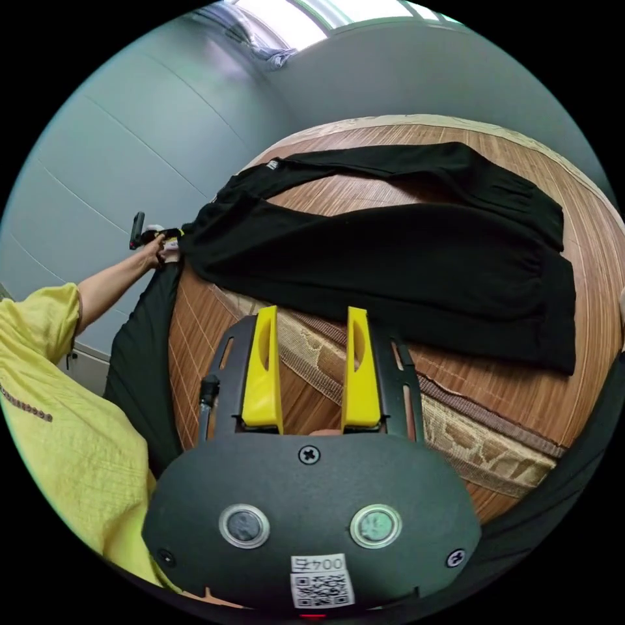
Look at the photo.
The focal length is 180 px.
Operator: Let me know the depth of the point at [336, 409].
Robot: I'd estimate 0.160 m.
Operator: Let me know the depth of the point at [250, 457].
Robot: I'd estimate 0.043 m.
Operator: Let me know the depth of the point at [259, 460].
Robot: I'd estimate 0.042 m.
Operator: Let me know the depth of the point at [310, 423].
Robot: I'd estimate 0.167 m.
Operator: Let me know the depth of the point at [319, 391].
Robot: I'd estimate 0.171 m.
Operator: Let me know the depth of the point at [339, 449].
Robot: I'd estimate 0.046 m.
